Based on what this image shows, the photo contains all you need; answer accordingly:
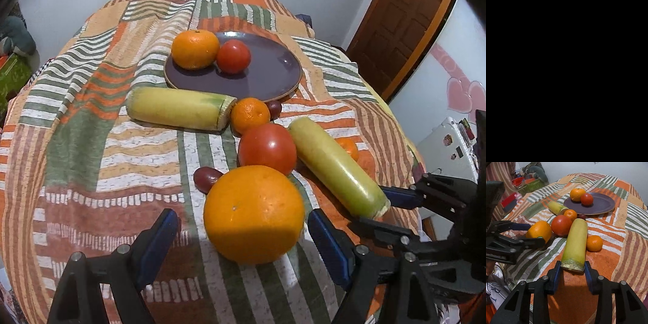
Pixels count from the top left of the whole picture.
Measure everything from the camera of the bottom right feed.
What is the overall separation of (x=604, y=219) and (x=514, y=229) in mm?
242

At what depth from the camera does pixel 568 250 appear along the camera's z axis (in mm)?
116

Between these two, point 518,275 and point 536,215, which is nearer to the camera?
point 518,275

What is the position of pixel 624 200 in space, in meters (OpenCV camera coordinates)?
(0.259, -0.200, 0.245)

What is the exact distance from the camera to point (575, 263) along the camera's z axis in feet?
0.328

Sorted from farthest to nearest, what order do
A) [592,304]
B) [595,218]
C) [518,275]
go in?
[595,218], [518,275], [592,304]

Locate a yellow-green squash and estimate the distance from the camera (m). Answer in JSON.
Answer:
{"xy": [576, 243], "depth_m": 0.121}

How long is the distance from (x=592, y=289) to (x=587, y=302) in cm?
6.6

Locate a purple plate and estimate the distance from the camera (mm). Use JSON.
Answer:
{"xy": [601, 204], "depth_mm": 236}

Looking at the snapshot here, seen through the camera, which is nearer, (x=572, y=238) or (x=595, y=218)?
(x=572, y=238)

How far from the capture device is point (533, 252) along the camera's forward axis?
0.151 meters

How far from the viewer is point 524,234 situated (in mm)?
203

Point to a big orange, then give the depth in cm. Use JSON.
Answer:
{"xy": [539, 231], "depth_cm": 14.1}

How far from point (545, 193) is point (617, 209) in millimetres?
394

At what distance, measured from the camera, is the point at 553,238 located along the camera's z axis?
17.7cm

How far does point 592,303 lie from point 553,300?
0.068 m

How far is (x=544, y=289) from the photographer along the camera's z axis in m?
0.063

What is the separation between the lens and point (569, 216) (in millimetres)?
187

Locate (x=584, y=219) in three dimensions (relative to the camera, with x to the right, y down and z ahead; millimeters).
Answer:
(46, -64, 195)

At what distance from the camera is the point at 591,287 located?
0.064 metres
